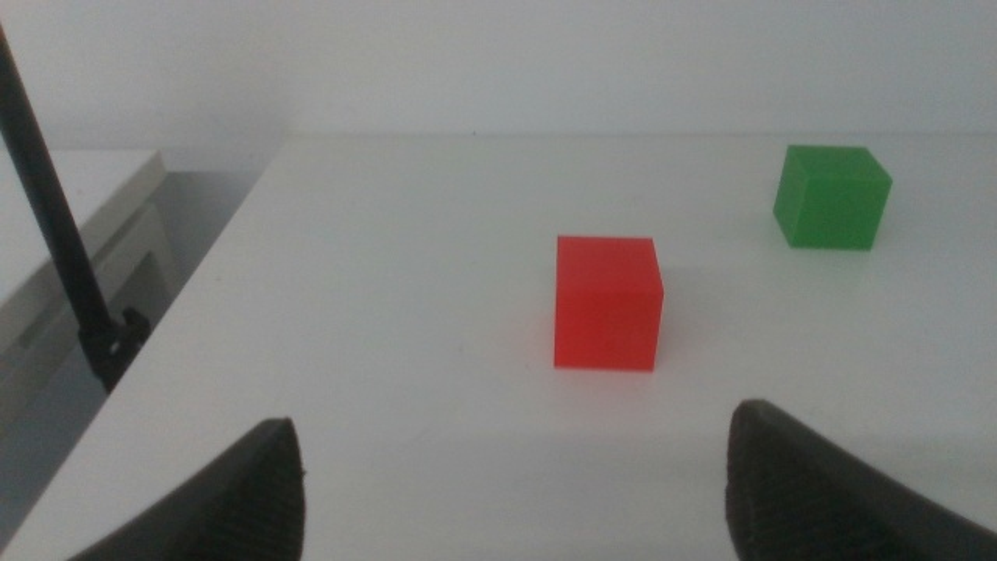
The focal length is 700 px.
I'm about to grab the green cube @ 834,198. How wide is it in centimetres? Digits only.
6.8
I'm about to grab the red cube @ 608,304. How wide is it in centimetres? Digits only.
5.2
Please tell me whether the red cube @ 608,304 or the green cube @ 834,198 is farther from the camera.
green cube
